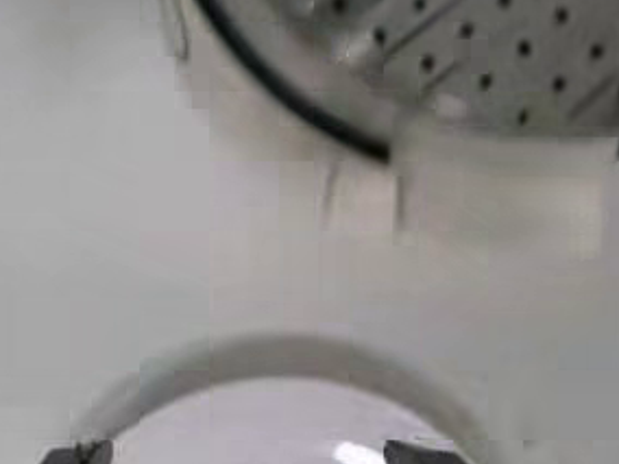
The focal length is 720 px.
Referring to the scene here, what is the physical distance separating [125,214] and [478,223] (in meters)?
0.241

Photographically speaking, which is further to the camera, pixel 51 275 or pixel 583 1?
pixel 51 275

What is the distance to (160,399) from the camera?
0.426 meters

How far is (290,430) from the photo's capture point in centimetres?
42.6

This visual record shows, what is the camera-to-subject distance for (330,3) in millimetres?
325

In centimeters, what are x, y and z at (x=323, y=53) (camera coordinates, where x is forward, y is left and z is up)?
(26.3, -0.4, 6.3)

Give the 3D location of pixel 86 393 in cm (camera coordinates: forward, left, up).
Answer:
(41.7, 13.7, -9.8)

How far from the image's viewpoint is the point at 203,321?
439 millimetres

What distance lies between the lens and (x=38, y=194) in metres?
0.430

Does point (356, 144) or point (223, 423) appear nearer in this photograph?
point (356, 144)

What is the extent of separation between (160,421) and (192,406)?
0.021m

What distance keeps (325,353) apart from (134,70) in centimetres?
21.8

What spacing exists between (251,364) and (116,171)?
14.8 centimetres

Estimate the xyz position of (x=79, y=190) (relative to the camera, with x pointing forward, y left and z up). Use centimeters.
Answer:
(43.5, 14.4, 2.6)

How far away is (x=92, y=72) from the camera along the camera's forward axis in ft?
1.472

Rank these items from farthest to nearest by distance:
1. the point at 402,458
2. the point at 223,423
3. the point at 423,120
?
the point at 223,423, the point at 423,120, the point at 402,458

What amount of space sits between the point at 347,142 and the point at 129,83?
200 millimetres

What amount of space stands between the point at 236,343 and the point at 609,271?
253 mm

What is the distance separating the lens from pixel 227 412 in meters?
0.411

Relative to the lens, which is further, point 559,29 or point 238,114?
point 238,114

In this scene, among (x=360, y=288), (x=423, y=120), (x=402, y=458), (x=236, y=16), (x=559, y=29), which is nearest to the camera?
(x=402, y=458)

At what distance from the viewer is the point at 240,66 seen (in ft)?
1.009

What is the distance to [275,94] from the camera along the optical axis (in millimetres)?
309
